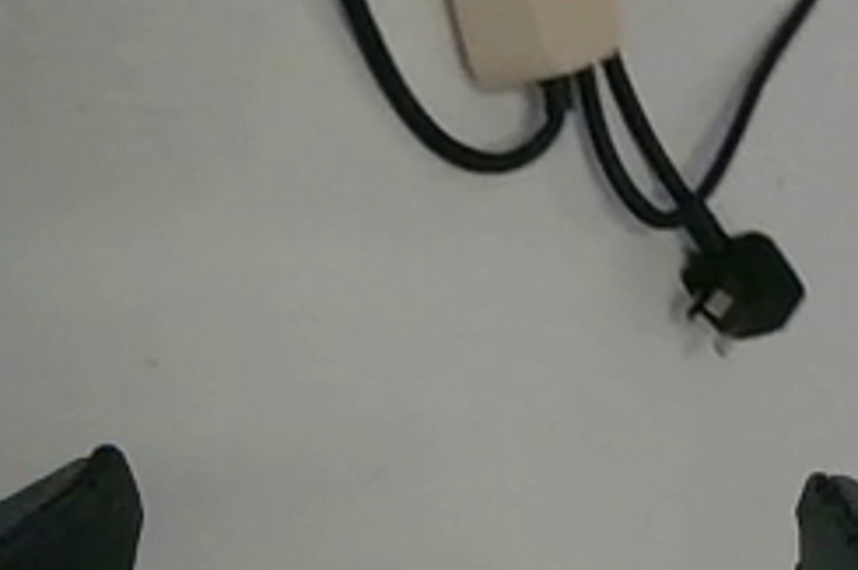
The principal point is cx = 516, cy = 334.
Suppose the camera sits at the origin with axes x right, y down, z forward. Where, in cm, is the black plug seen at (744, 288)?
(8.0, -1.6, 48.5)

